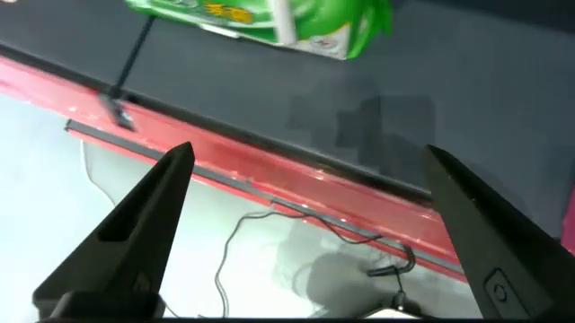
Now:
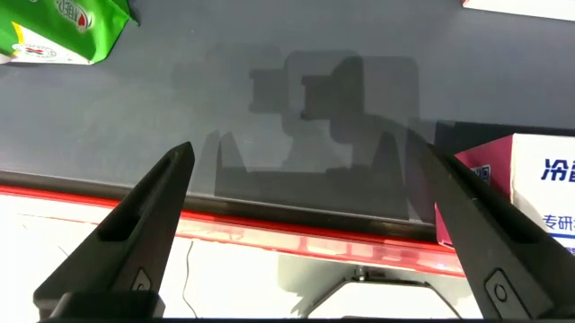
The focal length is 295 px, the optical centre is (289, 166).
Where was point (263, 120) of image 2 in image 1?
[494, 143]
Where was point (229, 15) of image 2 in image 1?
[472, 46]
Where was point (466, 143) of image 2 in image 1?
out of view
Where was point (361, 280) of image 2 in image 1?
[399, 309]
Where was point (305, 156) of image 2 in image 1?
[529, 182]
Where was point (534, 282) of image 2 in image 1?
on the gripper
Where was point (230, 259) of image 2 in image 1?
[267, 256]
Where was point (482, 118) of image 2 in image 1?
out of view
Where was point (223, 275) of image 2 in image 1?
[256, 270]
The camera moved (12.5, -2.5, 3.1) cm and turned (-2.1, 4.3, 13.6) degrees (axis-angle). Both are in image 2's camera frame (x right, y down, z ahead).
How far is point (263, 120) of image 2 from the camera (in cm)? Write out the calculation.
Match in image 1: (494, 143)
Lens distortion: small
With the camera's turn undone = (494, 143) rotated by (2.1, -4.3, -13.6) degrees = (452, 90)
Disparity in x = 452 - 263 = 189 px
Pixels from centre = 452 - 289 = 163 px
Depth = (focal length · move right - pixels from centre · move ahead) / disparity = (295 · 12.5 - 163 · 3.1) / 189 = (3687.5 - 505.3) / 189 = 3182.2 / 189 = 16.8 cm
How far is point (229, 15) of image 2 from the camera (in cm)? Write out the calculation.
Match in image 1: (472, 46)
Lens distortion: small
With the camera's turn undone = (472, 46) rotated by (2.1, -4.3, -13.6) degrees = (412, 2)
Disparity in x = 412 - 229 = 183 px
Pixels from centre = 412 - 289 = 123 px
Depth = (focal length · move right - pixels from centre · move ahead) / disparity = (295 · 12.5 - 123 · 3.1) / 183 = (3687.5 - 381.3) / 183 = 3306.2 / 183 = 18.1 cm
